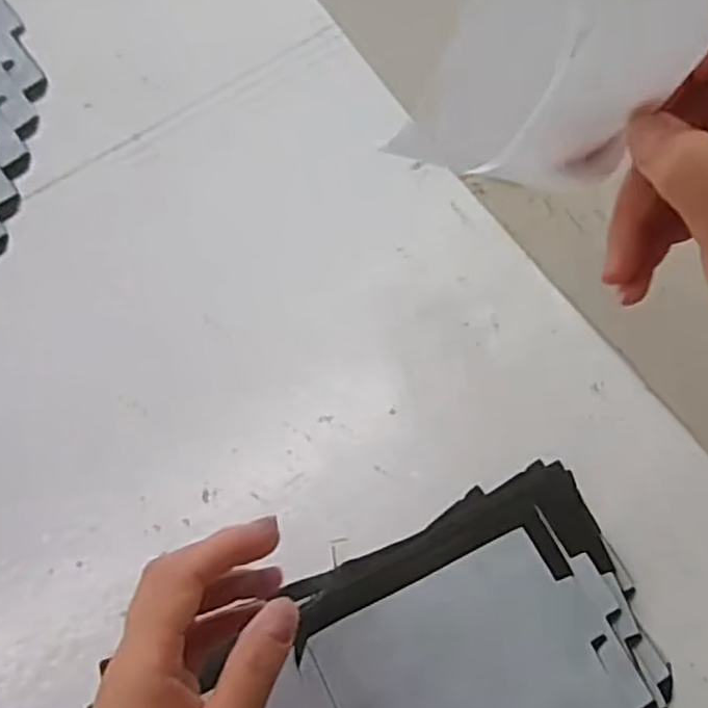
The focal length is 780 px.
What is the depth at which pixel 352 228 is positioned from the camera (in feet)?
1.556

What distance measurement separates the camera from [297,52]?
20.76 inches

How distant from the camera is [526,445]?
1.293 feet

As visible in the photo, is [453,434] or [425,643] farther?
[453,434]

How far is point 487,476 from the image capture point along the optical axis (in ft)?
1.278

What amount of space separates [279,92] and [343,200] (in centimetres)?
8.6

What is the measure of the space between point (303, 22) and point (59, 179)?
7.05 inches

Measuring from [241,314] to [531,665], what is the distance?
0.250m

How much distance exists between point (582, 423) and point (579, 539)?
6.5 centimetres

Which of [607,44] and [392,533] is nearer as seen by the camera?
[607,44]

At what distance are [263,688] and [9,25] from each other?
0.469m

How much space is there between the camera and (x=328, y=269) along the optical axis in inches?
18.32

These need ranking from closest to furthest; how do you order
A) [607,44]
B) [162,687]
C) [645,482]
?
[607,44] → [162,687] → [645,482]

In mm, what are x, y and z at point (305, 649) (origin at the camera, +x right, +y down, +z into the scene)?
(-21, 138, 349)

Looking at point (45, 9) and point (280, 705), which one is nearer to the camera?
point (280, 705)

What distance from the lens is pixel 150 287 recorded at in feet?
1.557

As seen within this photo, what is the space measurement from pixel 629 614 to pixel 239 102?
0.381 m

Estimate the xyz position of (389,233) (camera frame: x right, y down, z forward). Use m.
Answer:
(0.025, -0.066, 0.468)

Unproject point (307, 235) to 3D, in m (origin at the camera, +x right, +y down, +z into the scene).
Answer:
(-0.023, -0.065, 0.478)

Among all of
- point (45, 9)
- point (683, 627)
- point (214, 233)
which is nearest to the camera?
point (683, 627)

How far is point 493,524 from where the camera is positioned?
14.63 inches

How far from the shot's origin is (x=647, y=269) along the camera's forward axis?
250 mm

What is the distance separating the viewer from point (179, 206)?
0.499 meters
